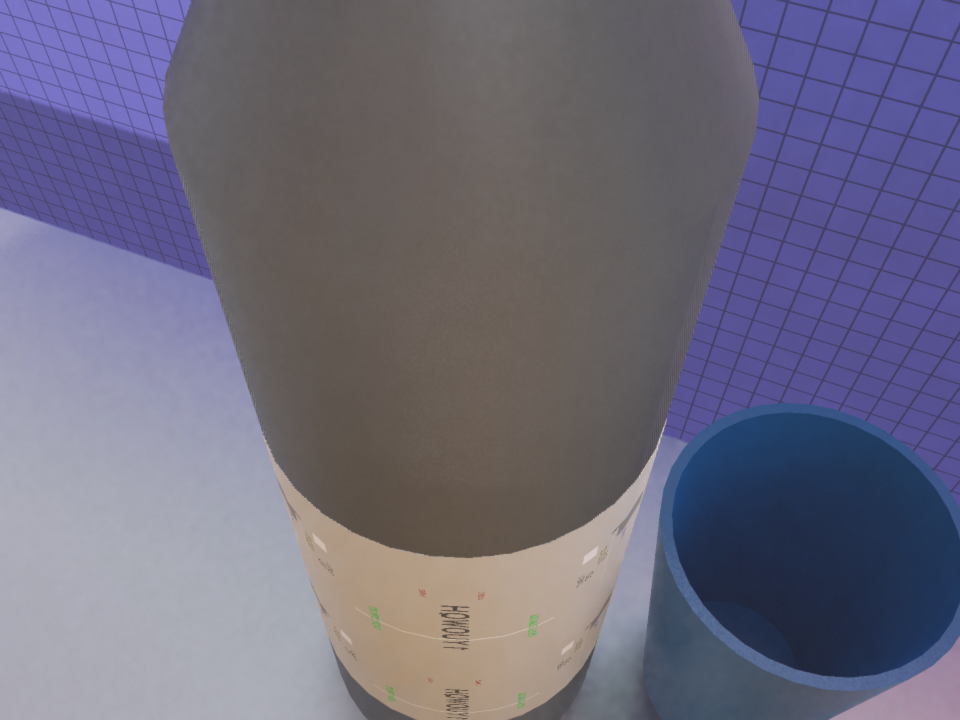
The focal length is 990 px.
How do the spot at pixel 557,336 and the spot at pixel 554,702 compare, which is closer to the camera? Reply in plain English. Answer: Going with the spot at pixel 557,336.
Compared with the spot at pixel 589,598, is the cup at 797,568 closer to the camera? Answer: no
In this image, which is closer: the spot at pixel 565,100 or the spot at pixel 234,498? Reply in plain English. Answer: Going with the spot at pixel 565,100.
